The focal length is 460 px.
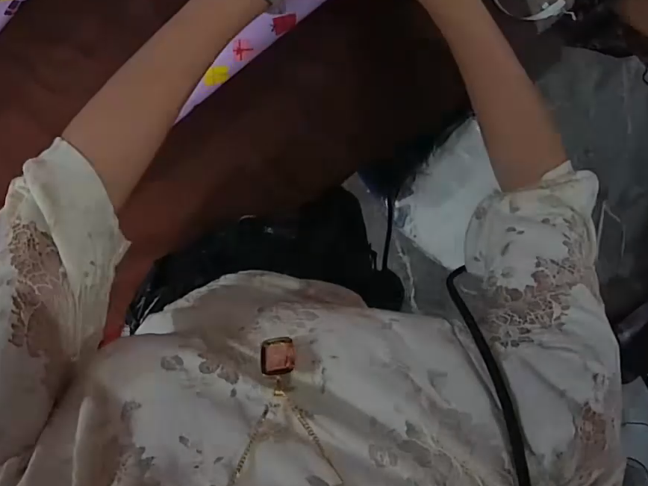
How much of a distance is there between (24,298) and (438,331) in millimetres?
236

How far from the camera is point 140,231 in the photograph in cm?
47.7

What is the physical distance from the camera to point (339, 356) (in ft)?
0.802

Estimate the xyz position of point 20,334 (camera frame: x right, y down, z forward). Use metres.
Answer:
(-0.154, 0.053, 0.198)

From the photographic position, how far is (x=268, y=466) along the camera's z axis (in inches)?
7.49

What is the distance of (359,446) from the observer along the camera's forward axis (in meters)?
0.202

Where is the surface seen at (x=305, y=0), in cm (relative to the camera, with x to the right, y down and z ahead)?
(-0.7, -21.0, 36.4)

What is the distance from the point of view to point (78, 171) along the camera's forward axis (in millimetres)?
245

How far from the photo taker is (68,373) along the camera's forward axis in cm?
22.9

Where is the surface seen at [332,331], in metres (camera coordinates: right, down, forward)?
(0.006, 0.050, 0.259)

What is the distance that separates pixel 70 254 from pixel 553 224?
0.339 meters

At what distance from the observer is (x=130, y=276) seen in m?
0.478

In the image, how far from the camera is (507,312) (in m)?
0.269

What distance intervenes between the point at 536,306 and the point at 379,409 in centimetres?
12.2

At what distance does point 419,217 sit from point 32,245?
2.241 feet

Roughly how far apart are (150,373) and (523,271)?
246 mm

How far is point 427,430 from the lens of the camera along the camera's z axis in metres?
0.206
